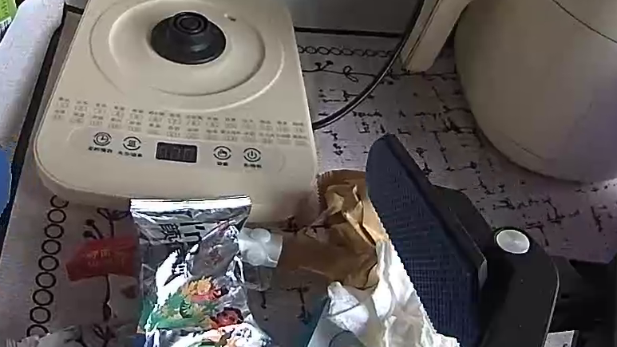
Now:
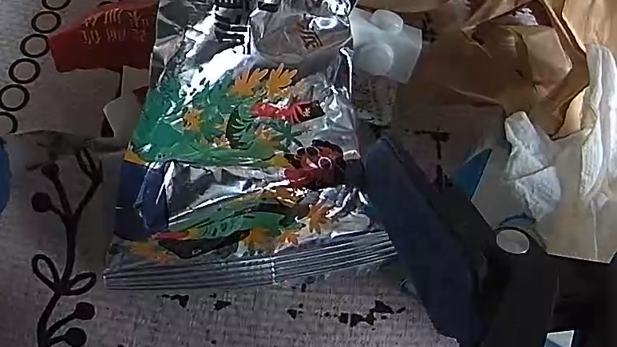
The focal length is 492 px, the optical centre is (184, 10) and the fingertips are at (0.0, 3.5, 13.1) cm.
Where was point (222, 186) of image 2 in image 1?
[182, 337]
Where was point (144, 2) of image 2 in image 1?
[118, 240]
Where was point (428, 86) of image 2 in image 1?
[290, 266]
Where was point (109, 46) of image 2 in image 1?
[103, 268]
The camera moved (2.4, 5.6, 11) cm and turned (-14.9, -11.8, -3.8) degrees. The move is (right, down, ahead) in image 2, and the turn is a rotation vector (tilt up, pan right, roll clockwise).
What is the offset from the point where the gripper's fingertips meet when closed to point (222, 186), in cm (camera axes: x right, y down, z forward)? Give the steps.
Match in image 1: (182, 337)
Lens distortion: too large to triangulate
Depth by eye ≈ 10.5 cm
Right of the camera ≈ 0.8 cm
Down from the camera ≈ 4.0 cm
Offset = (right, down, depth) - fingertips = (0.8, 4.0, 10.5) - (0.0, 3.5, 13.1) = (0.8, 0.5, -2.6) cm
Between the fingers? maybe
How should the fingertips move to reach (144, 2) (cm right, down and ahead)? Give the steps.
Match in image 1: (118, 240)
Lens distortion: too large to triangulate
Depth by eye ≈ 14.0 cm
Right of the camera = (x - centre x) × depth / focal length = (144 - 184) × 14.0 / 492 = -1.1 cm
Down from the camera = (y - centre y) × depth / focal length = (2 - 10) × 14.0 / 492 = -0.2 cm
Offset = (right, down, depth) - fingertips = (-1.1, -0.2, 14.0) - (0.0, 3.5, 13.1) = (-1.1, -3.7, 0.9) cm
Between the fingers? no
